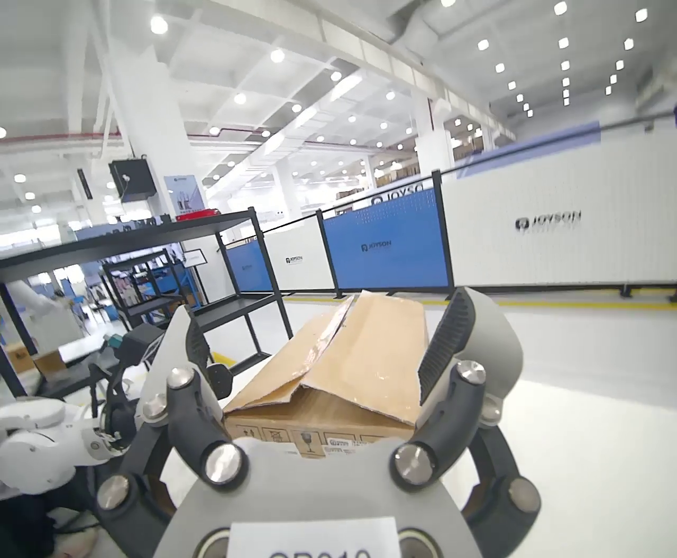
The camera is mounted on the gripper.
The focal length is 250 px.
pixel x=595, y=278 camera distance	66.3 in
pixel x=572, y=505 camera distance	9.9 in
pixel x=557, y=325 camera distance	61.4 in
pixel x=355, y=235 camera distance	119.8 in
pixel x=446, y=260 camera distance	95.5 in
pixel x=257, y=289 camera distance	177.6 in
